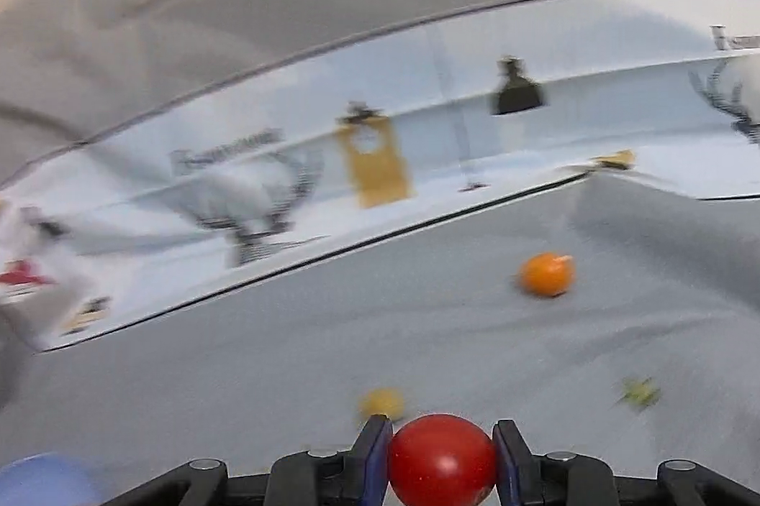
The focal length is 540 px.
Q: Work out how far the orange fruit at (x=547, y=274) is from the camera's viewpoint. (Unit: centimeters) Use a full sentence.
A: The orange fruit at (x=547, y=274) lies at roughly 42.3 cm from the camera.
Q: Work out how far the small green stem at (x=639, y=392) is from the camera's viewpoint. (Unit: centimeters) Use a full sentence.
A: The small green stem at (x=639, y=392) lies at roughly 34.3 cm from the camera.
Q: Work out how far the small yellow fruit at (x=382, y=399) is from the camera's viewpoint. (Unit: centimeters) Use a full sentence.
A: The small yellow fruit at (x=382, y=399) lies at roughly 36.5 cm from the camera.
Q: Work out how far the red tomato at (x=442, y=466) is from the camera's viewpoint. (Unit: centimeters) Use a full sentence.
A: The red tomato at (x=442, y=466) lies at roughly 12.2 cm from the camera.
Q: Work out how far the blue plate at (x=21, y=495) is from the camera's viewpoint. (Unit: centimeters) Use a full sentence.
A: The blue plate at (x=21, y=495) lies at roughly 33.2 cm from the camera.
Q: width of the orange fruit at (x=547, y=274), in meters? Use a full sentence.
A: The real width of the orange fruit at (x=547, y=274) is roughly 0.047 m.
